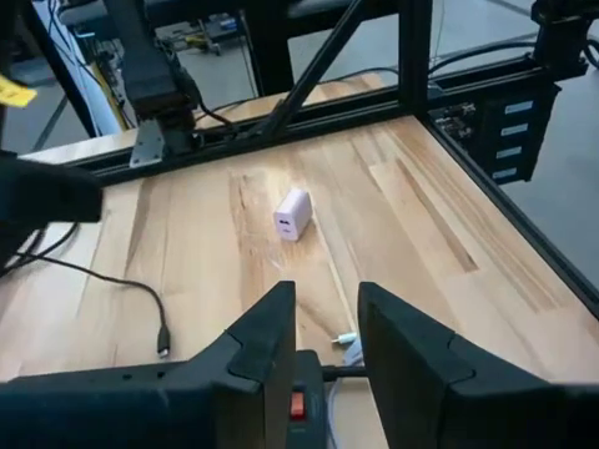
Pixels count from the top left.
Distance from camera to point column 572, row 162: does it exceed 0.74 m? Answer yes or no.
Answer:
Yes.
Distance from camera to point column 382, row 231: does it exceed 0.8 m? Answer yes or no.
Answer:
No.
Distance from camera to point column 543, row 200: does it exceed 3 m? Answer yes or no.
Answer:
No.
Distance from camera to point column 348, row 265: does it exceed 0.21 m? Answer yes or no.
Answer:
Yes.
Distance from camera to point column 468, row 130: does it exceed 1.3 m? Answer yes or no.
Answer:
No.
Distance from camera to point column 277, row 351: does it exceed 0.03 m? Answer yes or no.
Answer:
Yes.
